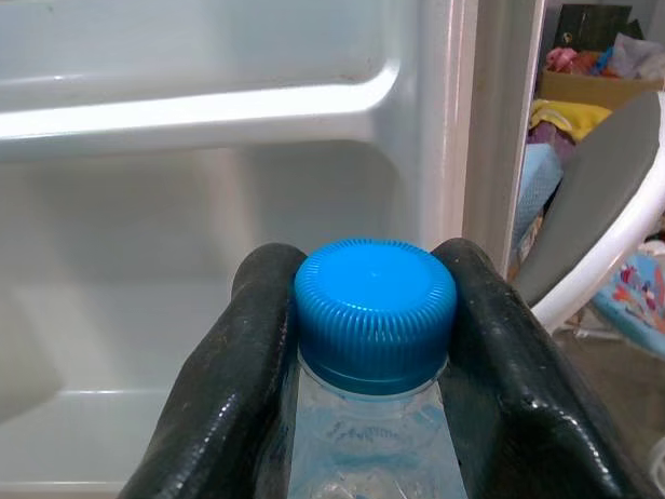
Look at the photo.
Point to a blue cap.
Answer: (374,307)
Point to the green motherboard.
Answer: I can't find the green motherboard in this picture.
